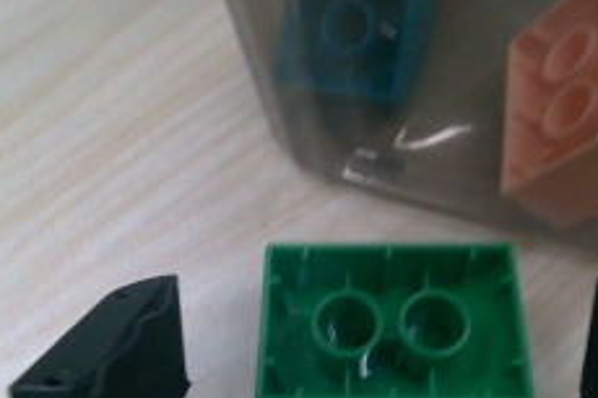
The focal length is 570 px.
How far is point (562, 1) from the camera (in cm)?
12.8
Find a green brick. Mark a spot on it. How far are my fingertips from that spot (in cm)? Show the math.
Where the fingertips would meet: pixel (383, 321), depth ≈ 11.4 cm
Green brick: pixel (393, 334), depth ≈ 10.7 cm
Forward = object depth - fingertip depth = 10.7 - 11.4 = -0.7 cm
Right of the fingertips ≈ 0.2 cm
Down from the fingertips ≈ 0.2 cm
Total distance = sqrt(forward^2 + right^2 + down^2) = sqrt((-0.7)^2 + 0.2^2 + 0.2^2) = 0.8 cm
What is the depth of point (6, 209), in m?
0.148
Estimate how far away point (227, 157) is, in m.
0.151
